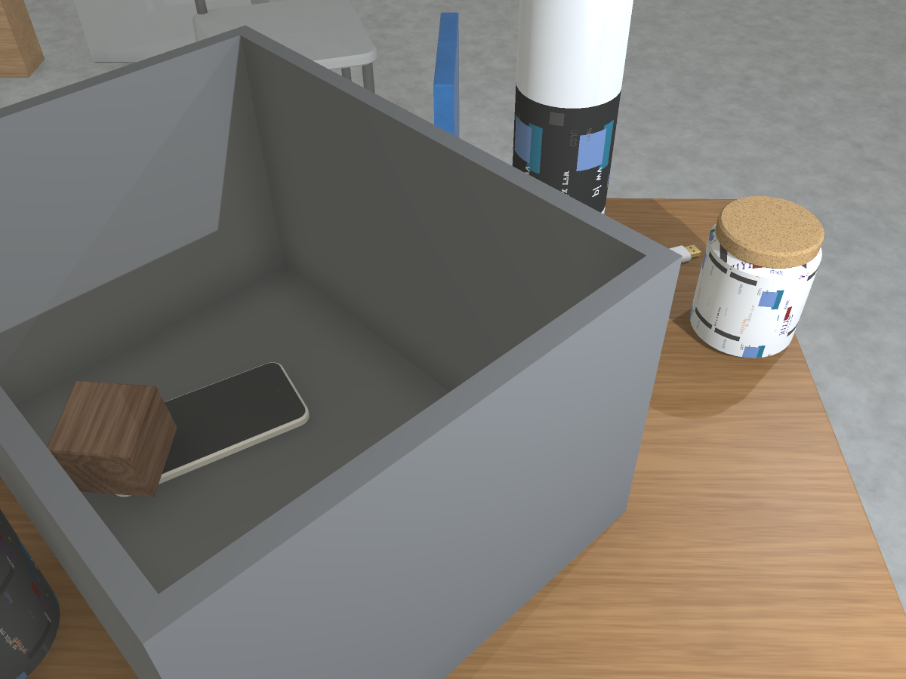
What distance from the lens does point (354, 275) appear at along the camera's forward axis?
67.7 centimetres

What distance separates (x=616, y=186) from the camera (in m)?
2.485

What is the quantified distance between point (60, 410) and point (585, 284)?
0.423m

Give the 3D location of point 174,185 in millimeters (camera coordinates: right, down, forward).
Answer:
(-216, -120, 649)

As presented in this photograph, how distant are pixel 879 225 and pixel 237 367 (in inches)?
85.44

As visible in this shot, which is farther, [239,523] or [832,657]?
[239,523]

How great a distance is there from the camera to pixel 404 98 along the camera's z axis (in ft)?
9.518

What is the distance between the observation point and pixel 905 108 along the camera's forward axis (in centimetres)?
281.4

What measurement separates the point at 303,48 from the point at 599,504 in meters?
1.873

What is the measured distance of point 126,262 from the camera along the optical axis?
2.147 feet

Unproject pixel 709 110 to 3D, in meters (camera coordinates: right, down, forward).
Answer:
(0.863, -0.771, 2.817)

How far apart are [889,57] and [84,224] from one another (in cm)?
326.1

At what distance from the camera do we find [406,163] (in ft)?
1.783

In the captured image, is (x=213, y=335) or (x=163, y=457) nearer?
(x=163, y=457)

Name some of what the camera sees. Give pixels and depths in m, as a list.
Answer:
- jar [756,276]: 0.620 m

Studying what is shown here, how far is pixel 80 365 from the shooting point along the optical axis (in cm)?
67.3

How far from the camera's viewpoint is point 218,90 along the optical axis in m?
0.635

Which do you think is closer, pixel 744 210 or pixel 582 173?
pixel 744 210
